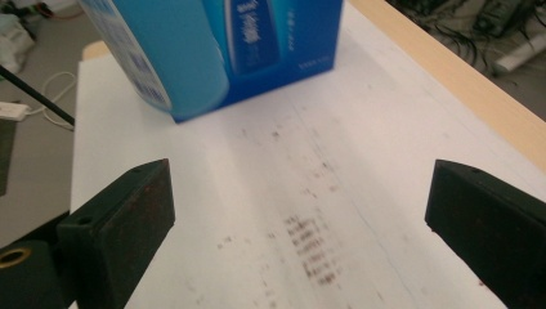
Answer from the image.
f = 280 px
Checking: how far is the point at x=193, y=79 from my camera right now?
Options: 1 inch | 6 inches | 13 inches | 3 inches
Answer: 13 inches
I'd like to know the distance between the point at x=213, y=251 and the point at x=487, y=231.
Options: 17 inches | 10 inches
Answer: 10 inches
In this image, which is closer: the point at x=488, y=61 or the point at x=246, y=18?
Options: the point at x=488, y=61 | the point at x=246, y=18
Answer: the point at x=246, y=18
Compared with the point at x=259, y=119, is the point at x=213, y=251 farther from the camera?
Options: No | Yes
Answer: No
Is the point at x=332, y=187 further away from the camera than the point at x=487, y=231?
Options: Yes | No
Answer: Yes
